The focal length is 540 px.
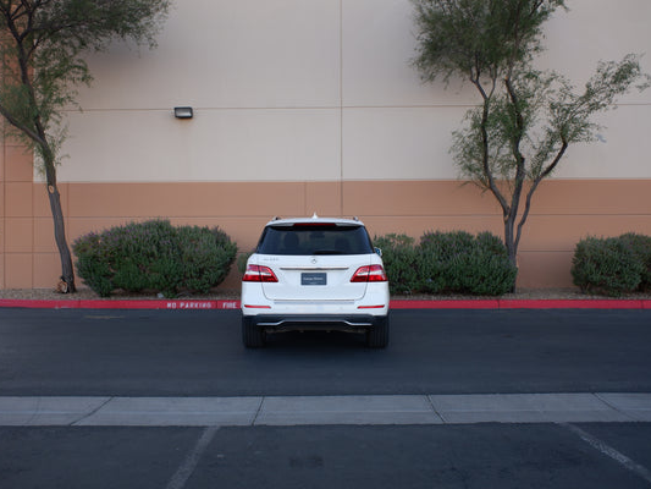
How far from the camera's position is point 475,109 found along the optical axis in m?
13.8

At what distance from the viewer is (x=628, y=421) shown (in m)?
4.74

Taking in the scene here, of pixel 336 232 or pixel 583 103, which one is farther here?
pixel 583 103

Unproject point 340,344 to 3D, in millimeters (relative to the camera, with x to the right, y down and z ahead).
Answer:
(213, 1460, 7978)

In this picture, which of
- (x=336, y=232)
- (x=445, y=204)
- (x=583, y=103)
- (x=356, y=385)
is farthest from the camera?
(x=445, y=204)

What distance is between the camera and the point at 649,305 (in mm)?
11873

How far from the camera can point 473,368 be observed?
21.6ft

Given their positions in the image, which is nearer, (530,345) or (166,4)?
(530,345)

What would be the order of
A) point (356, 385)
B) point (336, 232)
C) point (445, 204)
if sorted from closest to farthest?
point (356, 385), point (336, 232), point (445, 204)

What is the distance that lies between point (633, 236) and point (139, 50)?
1345 cm

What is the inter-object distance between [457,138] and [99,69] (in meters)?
9.73

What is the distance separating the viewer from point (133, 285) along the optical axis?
39.8 ft

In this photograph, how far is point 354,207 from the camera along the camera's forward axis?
14.4 m

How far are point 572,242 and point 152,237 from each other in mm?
10663

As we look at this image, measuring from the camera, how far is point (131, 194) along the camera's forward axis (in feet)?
47.6

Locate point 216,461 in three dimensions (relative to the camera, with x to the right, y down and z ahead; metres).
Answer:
(-0.77, 1.53, 3.82)

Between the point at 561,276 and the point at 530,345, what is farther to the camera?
the point at 561,276

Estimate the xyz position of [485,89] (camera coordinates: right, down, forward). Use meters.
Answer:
(4.31, -4.16, 14.78)

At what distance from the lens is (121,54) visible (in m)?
14.6

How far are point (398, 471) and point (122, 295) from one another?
425 inches

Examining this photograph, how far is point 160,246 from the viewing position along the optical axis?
12305 mm

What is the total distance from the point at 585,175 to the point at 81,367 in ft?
42.6

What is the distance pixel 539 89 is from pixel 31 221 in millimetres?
13648
